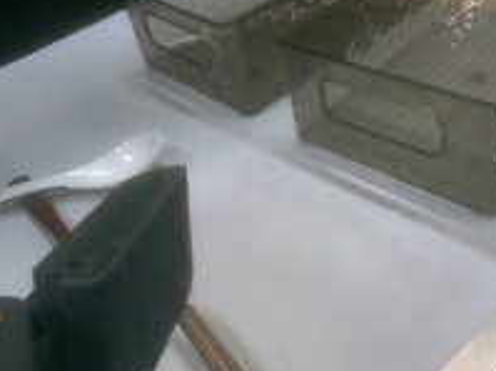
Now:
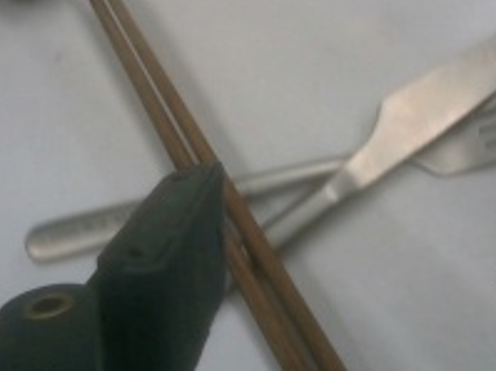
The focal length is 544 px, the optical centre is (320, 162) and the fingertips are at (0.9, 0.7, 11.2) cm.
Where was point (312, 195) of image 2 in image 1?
out of view
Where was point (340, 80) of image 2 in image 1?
[393, 365]
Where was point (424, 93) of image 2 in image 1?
[465, 365]
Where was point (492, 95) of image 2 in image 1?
out of view
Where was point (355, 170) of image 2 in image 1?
out of view
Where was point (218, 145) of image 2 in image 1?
out of view
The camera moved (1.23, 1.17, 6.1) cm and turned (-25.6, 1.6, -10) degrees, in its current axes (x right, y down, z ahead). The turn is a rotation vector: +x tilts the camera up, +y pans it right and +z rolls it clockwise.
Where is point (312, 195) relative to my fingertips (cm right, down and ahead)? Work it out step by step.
Match in image 1: out of view, so can't triangulate
Estimated depth ≈ 17.7 cm
Right of the camera = (x − centre x) × depth ÷ focal length = (312 − 320) × 17.7 ÷ 544 = -0.3 cm
Down from the camera = (y − centre y) × depth ÷ focal length = (195 − 162) × 17.7 ÷ 544 = 1.1 cm
From the fingertips = (right, down, depth) − fingertips = (-0.3, 1.1, 17.7) − (0.9, 0.7, 11.2) = (-1.2, 0.4, 6.5) cm
Between the fingers? no
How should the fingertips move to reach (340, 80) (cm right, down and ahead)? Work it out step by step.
Match in image 1: (393, 365)
Lens distortion: small
With the camera's turn undone = (393, 365) rotated by (25.6, -1.6, 10) degrees = (360, 122)
Shift in y = 122 − 80 = 42 px
Pixels from centre = 122 − 162 = -40 px
Depth = (focal length × move down − pixels from centre × move ahead) ÷ shift = (544 × 1.17 − (-40) × 6.1) ÷ 42 = (636.48 − (-244)) ÷ 42 = 880.48 ÷ 42 = 21.0 cm
Right of the camera = (x − centre x) × depth ÷ focal length = (340 − 320) × 21.0 ÷ 544 = 0.8 cm
Down from the camera = (y − centre y) × depth ÷ focal length = (80 − 162) × 21.0 ÷ 544 = -3.2 cm
From the fingertips = (right, down, depth) − fingertips = (0.8, -3.2, 21.0) − (0.9, 0.7, 11.2) = (-0.1, -3.9, 9.8) cm
Between the fingers? no
